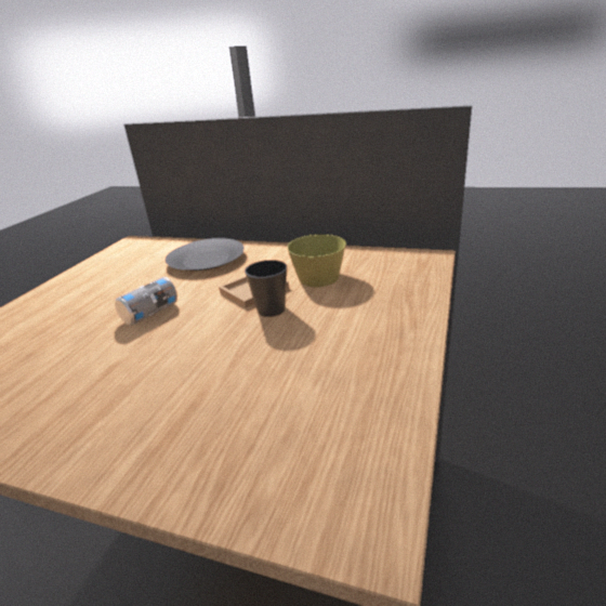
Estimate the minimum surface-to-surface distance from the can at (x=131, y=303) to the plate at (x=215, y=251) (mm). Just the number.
118
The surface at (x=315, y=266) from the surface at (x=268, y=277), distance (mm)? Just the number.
158
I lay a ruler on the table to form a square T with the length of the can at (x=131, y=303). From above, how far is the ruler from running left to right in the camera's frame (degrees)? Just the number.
42
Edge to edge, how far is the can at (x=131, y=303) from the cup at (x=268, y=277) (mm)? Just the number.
181
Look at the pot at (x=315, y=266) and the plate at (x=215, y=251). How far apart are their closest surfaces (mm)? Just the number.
183
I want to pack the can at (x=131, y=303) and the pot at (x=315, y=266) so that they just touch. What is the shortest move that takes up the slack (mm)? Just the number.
270
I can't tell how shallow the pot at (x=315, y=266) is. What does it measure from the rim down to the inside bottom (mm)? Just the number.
82
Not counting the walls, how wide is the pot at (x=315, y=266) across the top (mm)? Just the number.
136
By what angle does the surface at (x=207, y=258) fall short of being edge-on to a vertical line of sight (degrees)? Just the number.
90
